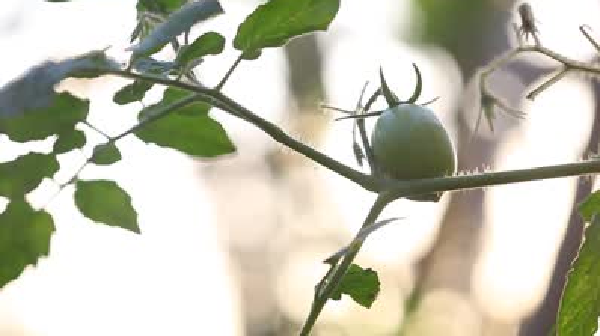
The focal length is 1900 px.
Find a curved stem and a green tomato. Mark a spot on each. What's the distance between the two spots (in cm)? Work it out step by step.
Curved stem: pixel (263, 125), depth ≈ 63.9 cm
Green tomato: pixel (412, 145), depth ≈ 65.9 cm
Offset in the image plane ≈ 5.1 cm
Depth offset = 65.9 - 63.9 = 2.0 cm
Distance = √(offset in the image plane² + depth offset²) = √(5.1² + 2.0²) = 5.5 cm
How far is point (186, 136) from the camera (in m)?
0.714
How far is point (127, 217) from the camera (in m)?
0.700
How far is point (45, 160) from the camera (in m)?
0.673
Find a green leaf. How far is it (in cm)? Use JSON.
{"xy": [287, 18], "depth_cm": 67.9}
